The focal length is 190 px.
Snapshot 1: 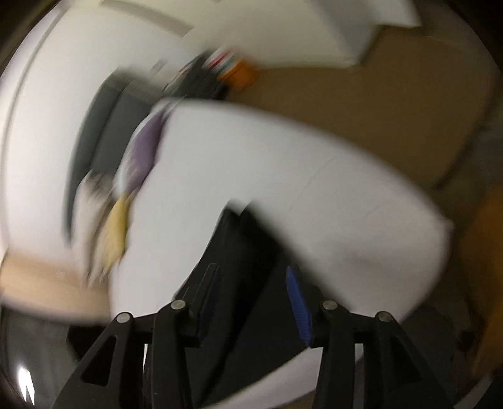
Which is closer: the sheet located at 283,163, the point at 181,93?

the sheet located at 283,163

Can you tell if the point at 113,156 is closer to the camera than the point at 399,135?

nope

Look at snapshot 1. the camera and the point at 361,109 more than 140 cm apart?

nope

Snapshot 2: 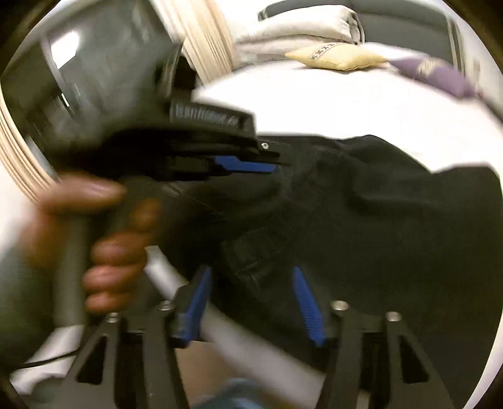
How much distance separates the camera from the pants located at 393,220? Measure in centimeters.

16.9 cm

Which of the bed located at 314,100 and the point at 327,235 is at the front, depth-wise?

the point at 327,235

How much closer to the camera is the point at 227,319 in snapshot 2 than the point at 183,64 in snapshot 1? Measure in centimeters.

132.5 cm

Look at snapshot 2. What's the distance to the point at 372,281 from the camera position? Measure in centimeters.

14.6 cm

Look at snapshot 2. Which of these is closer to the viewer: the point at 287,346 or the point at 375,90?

the point at 287,346

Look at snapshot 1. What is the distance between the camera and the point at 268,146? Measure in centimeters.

26.9 cm

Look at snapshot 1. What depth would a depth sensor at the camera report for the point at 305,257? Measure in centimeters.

18.8 cm

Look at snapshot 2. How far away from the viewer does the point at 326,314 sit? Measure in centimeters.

7.2 cm

